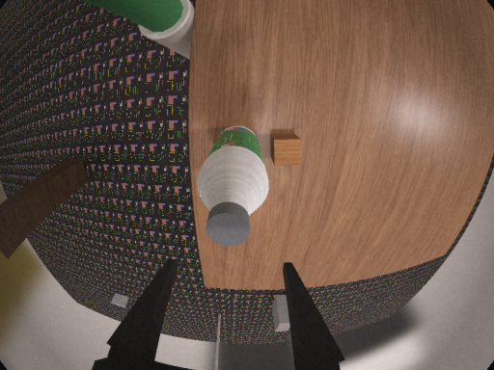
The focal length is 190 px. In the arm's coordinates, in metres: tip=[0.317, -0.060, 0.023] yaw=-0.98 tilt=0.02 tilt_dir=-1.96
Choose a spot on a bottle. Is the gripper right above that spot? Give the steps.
Bottle: pixel (233, 185)
Where the gripper would land: (231, 231)
Gap right in the picture: about 0.000 m
Gap up in the picture: about 0.018 m
Picture right, in the arm's axes = (cos(yaw), sin(yaw)) = (cos(-0.98), sin(-0.98)) = (0.557, -0.830)
Picture up, in the arm's axes = (-sin(yaw), cos(yaw)) = (0.830, 0.557)
Move = gap right * picture right + gap up * picture up = 0.000 * (0.557, -0.830) + 0.018 * (0.830, 0.557) = (0.015, 0.010) m
Target = tip + move = (0.317, -0.060) + (0.015, 0.010) = (0.332, -0.050) m
Length of the move = sqrt(0.015^2 + 0.010^2) = 0.018 m
Lined up (within 0.02 m)? 0.018 < 0.02, so yes
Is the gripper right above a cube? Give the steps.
Cube: pixel (286, 149)
Where the gripper would land: (231, 231)
Gap right in the picture: about 0.070 m
Gap up in the picture: about 0.006 m
Picture right, in the arm's axes = (cos(yaw), sin(yaw)) = (cos(-0.98), sin(-0.98)) = (0.557, -0.830)
Picture up, in the arm's axes = (-sin(yaw), cos(yaw)) = (0.830, 0.557)
Move = gap right * picture right + gap up * picture up = 0.070 * (0.557, -0.830) + 0.006 * (0.830, 0.557) = (0.044, -0.055) m
Target = tip + move = (0.317, -0.060) + (0.044, -0.055) = (0.361, -0.115) m
Length of the move = sqrt(0.044^2 + (-0.055)^2) = 0.070 m
Lined up (within 0.02 m)? 0.070 >= 0.02, so no
